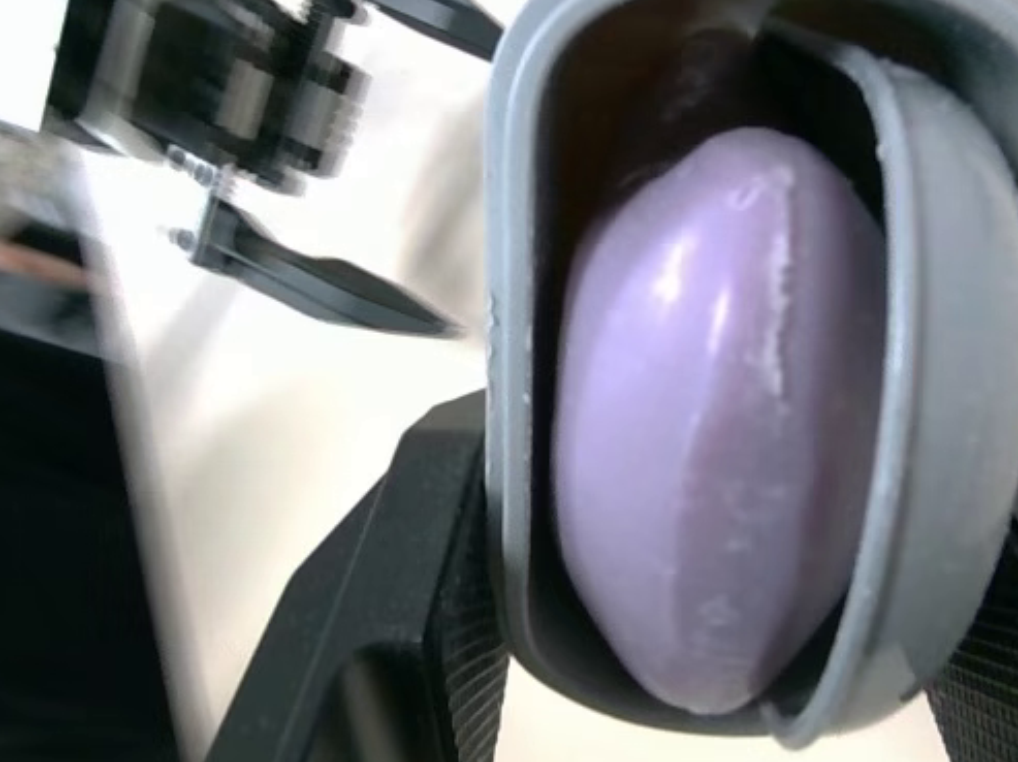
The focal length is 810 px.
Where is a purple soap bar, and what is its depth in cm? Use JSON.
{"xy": [719, 395], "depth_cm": 5.3}
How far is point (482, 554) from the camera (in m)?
0.065
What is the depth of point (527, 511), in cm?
6.4
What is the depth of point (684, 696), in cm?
6.2
